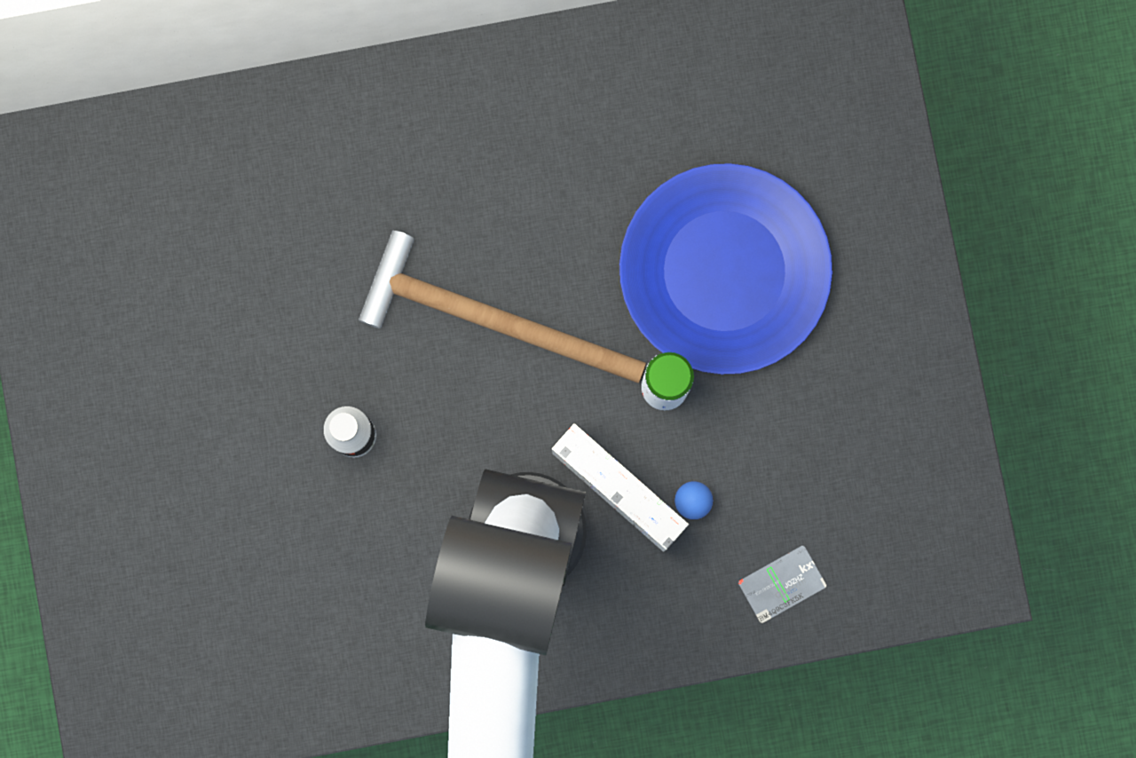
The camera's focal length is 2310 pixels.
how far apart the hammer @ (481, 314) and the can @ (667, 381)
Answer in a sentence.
The hammer @ (481, 314) and the can @ (667, 381) are 0.25 m apart.
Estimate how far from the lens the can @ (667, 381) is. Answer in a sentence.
The scene depth at the can @ (667, 381) is 2.50 m.
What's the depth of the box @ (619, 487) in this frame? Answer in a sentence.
The distance from the camera to the box @ (619, 487) is 2.54 m.
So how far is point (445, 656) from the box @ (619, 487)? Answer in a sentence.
Going straight from point (445, 656) to the box @ (619, 487) covers 0.28 m.
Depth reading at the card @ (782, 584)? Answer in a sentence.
Measured from the camera, the card @ (782, 584) is 2.61 m away.
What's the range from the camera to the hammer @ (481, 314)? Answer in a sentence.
The hammer @ (481, 314) sits 2.62 m from the camera.
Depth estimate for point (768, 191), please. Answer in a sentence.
In this image, the depth of point (768, 191) is roughly 2.64 m.
